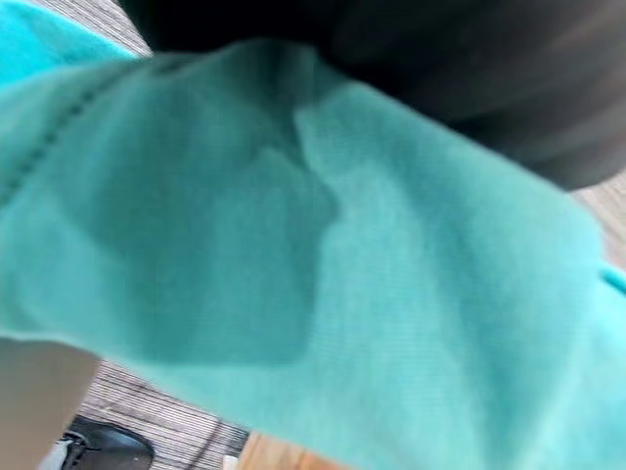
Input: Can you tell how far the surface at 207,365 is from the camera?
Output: 5.6 cm
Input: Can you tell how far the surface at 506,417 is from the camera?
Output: 5.6 cm
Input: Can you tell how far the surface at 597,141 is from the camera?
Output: 6.7 cm
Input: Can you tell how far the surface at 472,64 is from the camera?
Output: 5.3 cm
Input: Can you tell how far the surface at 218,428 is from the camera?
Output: 68.2 cm
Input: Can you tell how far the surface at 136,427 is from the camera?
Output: 62.5 cm
